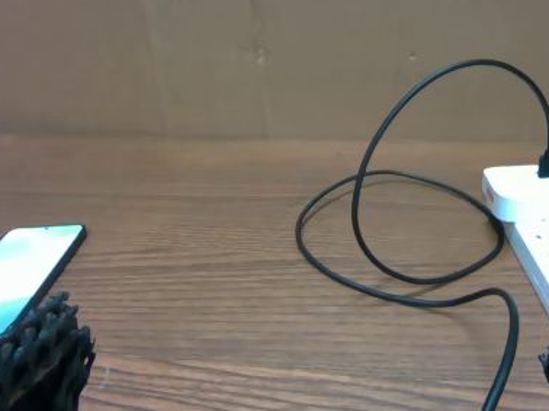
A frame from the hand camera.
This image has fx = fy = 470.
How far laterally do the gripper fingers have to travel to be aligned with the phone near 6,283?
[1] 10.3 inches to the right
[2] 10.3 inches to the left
2
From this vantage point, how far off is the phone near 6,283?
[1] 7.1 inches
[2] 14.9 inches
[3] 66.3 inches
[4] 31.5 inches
2
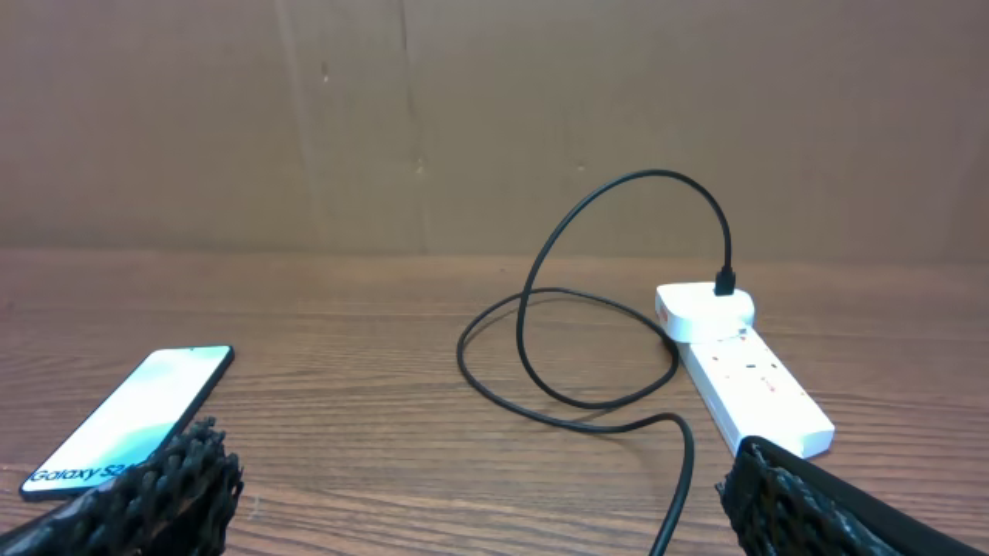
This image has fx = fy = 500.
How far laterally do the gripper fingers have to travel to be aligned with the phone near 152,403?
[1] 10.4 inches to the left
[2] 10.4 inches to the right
1
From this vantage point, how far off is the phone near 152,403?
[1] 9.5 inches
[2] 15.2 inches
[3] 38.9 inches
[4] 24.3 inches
2
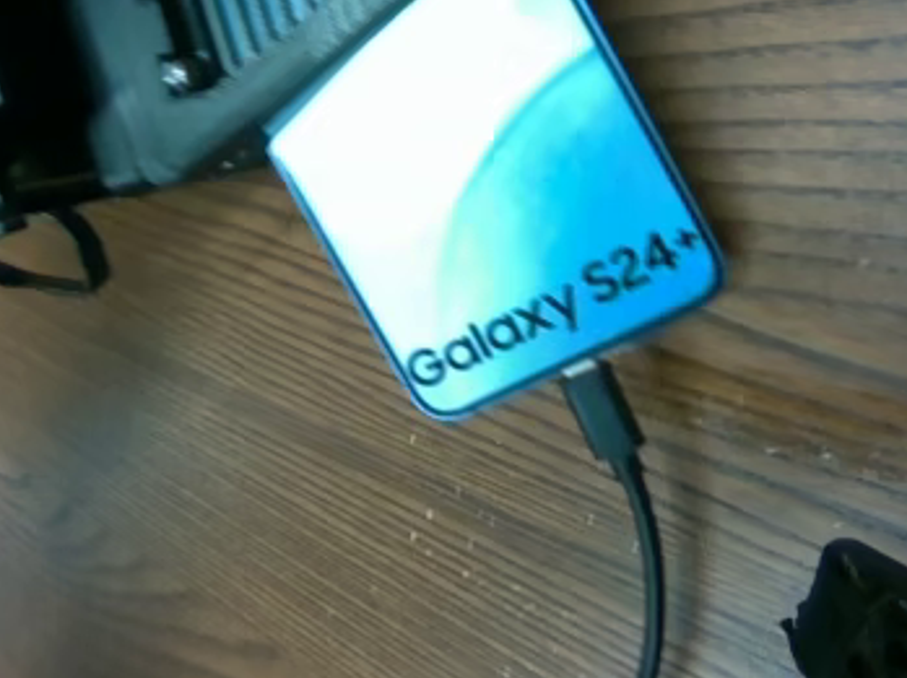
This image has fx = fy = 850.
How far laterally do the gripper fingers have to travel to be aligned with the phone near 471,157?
0.5 inches to the right.
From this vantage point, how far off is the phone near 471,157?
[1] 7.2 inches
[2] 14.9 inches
1
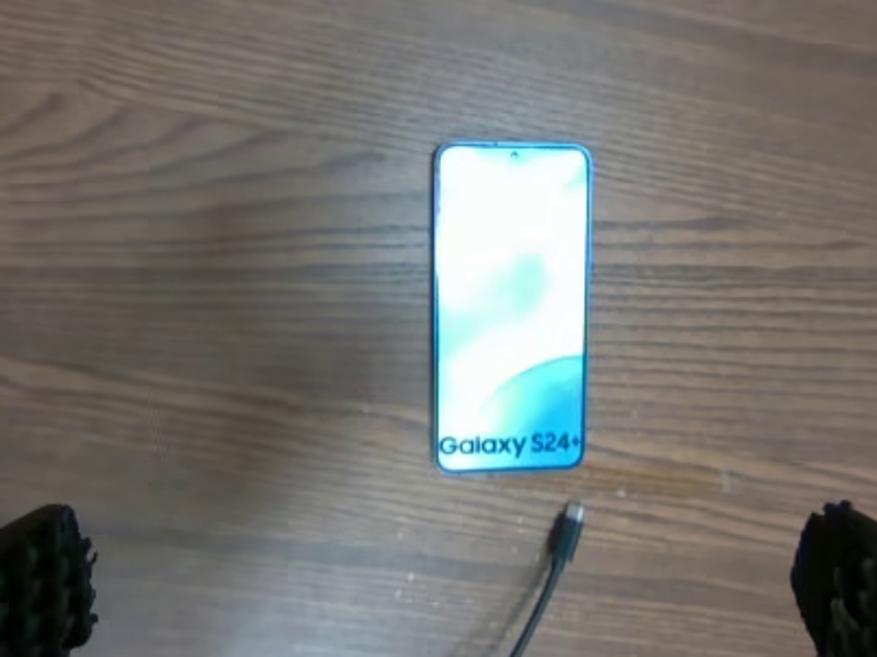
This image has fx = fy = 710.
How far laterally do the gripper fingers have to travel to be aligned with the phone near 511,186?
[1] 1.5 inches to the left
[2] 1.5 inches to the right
2
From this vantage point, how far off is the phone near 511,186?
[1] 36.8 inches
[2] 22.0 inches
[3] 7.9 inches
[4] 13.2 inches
4
